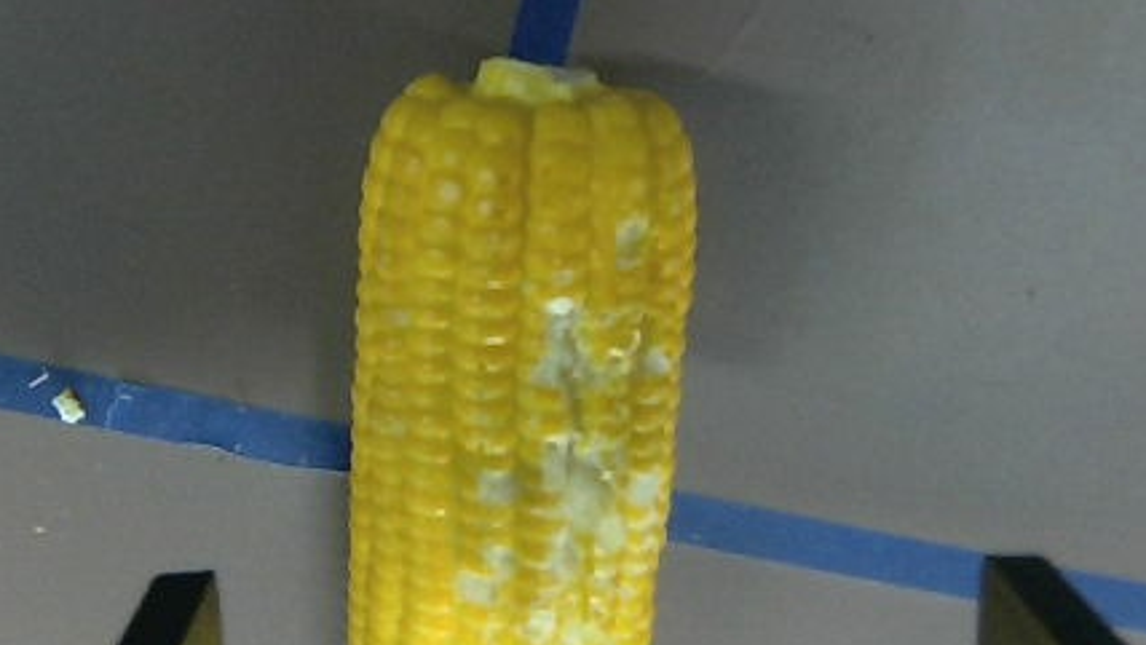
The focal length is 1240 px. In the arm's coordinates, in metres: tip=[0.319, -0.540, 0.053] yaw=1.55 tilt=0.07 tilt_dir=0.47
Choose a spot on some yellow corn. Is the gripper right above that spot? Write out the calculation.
Yellow corn: at (531, 410)
Spot straight below the gripper: (576, 517)
Offset right in the image ≈ -0.006 m
Offset up in the image ≈ 0.017 m
Image right, in the arm's axes = (cos(yaw), sin(yaw)) = (cos(1.55), sin(1.55)) = (0.021, 1.000)
Image up, in the arm's axes = (-sin(yaw), cos(yaw)) = (-1.000, 0.021)
Move = offset right × image right + offset up × image up = -0.006 × (0.021, 1.000) + 0.017 × (-1.000, 0.021) = (-0.017, -0.006) m
Target = tip + move = (0.319, -0.540) + (-0.017, -0.006) = (0.302, -0.546) m
Length of the move = √((-0.017)² + (-0.006)²) = 0.018 m
Lined up (within 0.02 m)? 0.018 < 0.02, so yes
